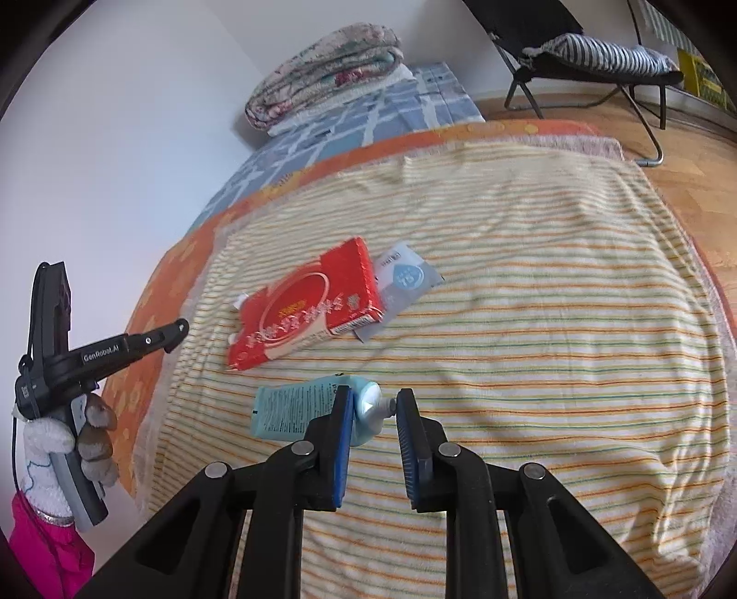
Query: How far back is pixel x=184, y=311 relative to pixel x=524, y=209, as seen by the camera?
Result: About 17.0 cm
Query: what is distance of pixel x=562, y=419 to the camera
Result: About 12.8 cm
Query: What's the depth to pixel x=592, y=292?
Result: About 15.5 cm
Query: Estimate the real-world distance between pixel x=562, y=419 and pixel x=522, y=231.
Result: About 15.2 cm
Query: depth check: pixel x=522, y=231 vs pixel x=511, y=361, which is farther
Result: Pixel x=522, y=231
